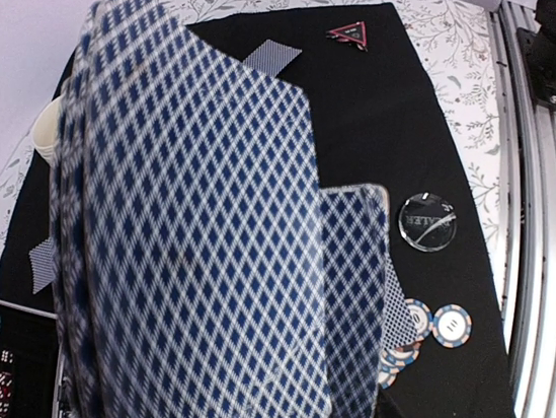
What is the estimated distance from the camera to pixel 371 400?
0.222 feet

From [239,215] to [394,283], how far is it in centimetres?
26.8

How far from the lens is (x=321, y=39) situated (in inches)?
18.60

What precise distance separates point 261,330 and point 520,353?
1.079 ft

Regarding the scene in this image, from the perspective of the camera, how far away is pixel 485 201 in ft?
1.08

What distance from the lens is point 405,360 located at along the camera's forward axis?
0.26 meters

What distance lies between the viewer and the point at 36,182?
417mm

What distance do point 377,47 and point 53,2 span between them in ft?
1.79

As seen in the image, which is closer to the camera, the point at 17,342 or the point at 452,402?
the point at 452,402

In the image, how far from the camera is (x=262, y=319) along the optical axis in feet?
0.20

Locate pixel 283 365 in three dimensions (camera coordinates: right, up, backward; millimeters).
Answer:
(1, -31, -63)

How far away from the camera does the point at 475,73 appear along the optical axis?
416 mm

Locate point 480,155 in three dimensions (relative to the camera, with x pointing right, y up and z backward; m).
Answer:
(0.237, 0.063, -0.354)

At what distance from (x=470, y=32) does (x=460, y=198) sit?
33.3 centimetres

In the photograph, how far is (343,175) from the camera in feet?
1.18

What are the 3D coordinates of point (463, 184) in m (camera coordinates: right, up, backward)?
(0.202, 0.028, -0.339)

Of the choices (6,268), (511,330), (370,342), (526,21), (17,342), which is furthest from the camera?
(526,21)

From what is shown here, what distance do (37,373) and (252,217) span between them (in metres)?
0.38

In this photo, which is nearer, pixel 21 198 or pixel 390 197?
pixel 390 197

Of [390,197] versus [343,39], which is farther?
[343,39]

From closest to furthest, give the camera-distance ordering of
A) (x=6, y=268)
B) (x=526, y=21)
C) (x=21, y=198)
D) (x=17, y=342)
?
(x=17, y=342)
(x=6, y=268)
(x=21, y=198)
(x=526, y=21)

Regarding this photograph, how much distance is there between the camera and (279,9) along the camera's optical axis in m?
0.53

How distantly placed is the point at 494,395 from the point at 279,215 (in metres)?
0.31
